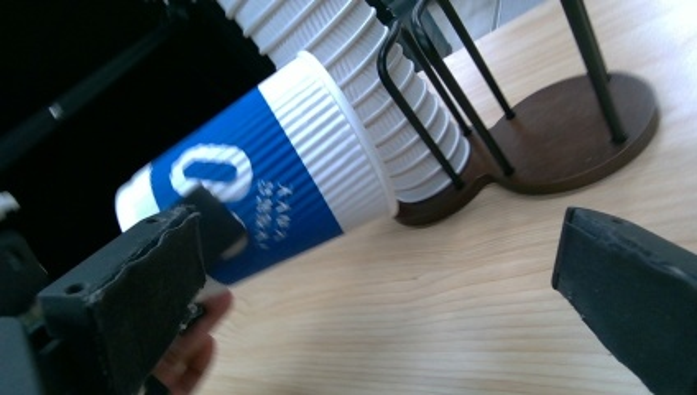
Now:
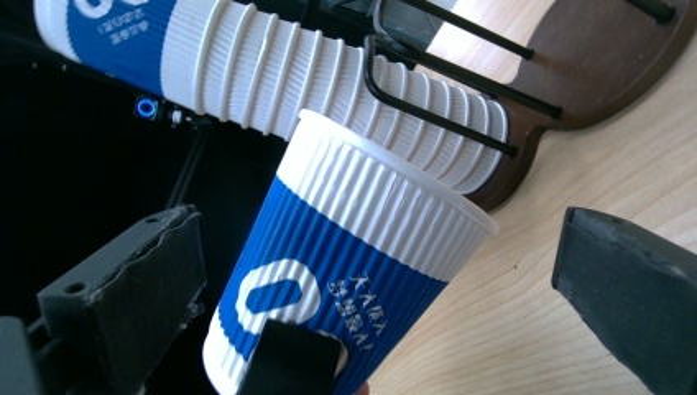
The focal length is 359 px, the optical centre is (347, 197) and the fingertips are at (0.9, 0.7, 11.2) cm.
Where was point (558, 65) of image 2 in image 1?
[527, 135]
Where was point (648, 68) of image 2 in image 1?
[589, 170]
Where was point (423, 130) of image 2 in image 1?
[401, 128]
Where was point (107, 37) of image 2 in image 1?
out of view
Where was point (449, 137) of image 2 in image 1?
[418, 146]
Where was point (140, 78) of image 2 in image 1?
out of view
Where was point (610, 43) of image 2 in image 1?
[573, 138]
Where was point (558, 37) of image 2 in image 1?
[538, 113]
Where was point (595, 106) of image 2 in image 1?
[539, 180]
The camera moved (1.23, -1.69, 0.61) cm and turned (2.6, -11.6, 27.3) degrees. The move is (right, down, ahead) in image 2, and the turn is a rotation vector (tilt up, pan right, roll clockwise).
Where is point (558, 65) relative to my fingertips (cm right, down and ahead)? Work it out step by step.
Same point in image 1: (527, 135)
Lens distortion: small
Without the rotation = (527, 135) rotated by (-2.6, 11.6, -27.3) degrees = (570, 43)
Disparity in y = 43 − 65 = -22 px
Pixels from centre = 43 − 197 = -154 px
Depth = (focal length × move down − pixels from centre × move ahead) ÷ disparity = (359 × (-1.69) − (-154) × 0.61) ÷ (-22) = (-606.71 − (-93.94)) ÷ (-22) = -512.77 ÷ (-22) = 23.3 cm
Right of the camera ≈ 13.8 cm
Down from the camera ≈ -8.7 cm
From the fingertips = (right, down, depth) − fingertips = (13.8, -8.7, 23.3) − (0.9, 0.7, 11.2) = (12.9, -9.4, 12.1) cm
Between the fingers? no
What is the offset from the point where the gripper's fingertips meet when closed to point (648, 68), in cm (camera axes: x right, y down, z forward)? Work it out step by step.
Same point in image 1: (589, 170)
Lens distortion: small
Without the rotation = (589, 170) rotated by (-2.6, 11.6, -27.3) degrees = (662, 39)
Disparity in y = 39 − 68 = -29 px
Pixels from centre = 39 − 197 = -158 px
Depth = (focal length × move down − pixels from centre × move ahead) ÷ disparity = (359 × (-1.69) − (-158) × 0.61) ÷ (-29) = (-606.71 − (-96.38)) ÷ (-29) = -510.33 ÷ (-29) = 17.6 cm
Right of the camera ≈ 14.9 cm
Down from the camera ≈ -6.4 cm
From the fingertips = (right, down, depth) − fingertips = (14.9, -6.4, 17.6) − (0.9, 0.7, 11.2) = (14.0, -7.1, 6.4) cm
Between the fingers? no
